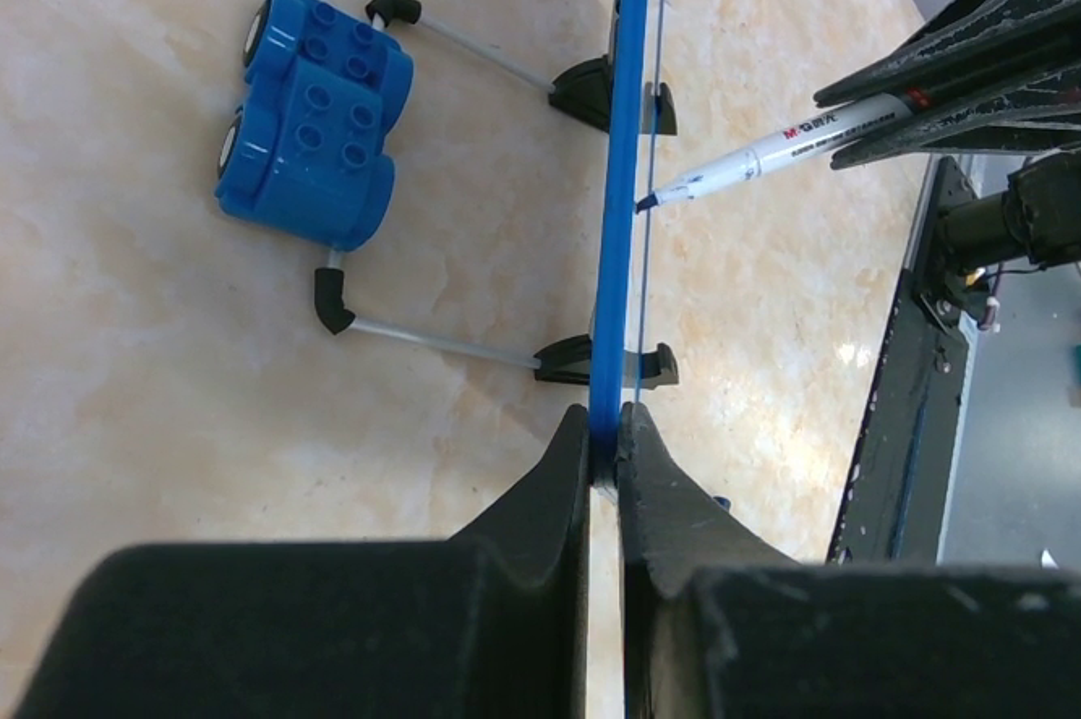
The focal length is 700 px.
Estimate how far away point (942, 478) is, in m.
0.572
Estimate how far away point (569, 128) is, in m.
0.377
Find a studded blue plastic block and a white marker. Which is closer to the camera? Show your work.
Studded blue plastic block: pixel (307, 172), depth ≈ 23.6 cm
White marker: pixel (846, 123), depth ≈ 18.8 cm
Compare the depths: 18.8 < 23.6
Closer: white marker
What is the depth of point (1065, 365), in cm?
83.9
